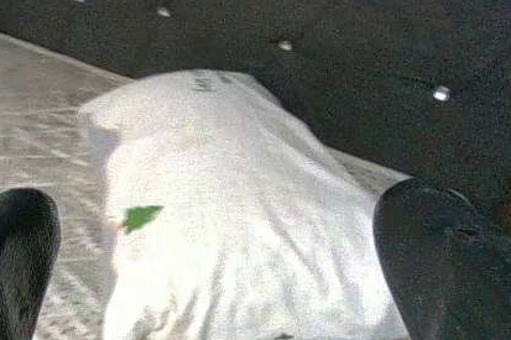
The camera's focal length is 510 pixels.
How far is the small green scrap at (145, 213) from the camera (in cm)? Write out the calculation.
True span ≈ 4.9 cm
Edge pixels: (121, 224), (162, 206)
Span in the image = sqrt((162 - 121)^2 + (224 - 206)^2) = 45 px
Depth = focal length * true span / span in the image = 510 * 4.9 / 45 = 55.5 cm
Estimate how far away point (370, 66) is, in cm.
79.8
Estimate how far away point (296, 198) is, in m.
0.538
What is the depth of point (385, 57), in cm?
77.7
